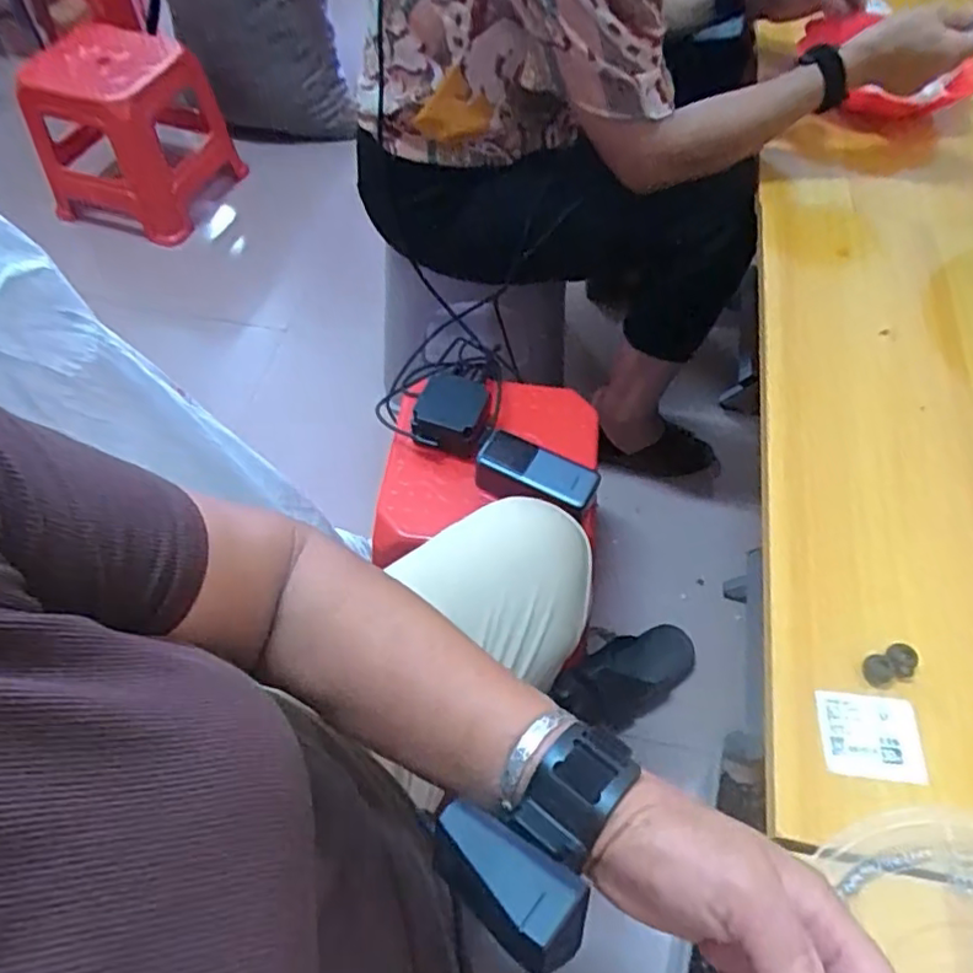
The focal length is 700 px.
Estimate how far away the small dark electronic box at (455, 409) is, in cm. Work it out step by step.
Edges: (461, 375), (441, 450)
Real size ≈ 8.8 cm
Size in the image = √((461 - 441)² + (450 - 375)²) = 78 px
Distance from the camera = focal length · real size / size in the image = 700 · 8.8 / 78 = 79.0 cm
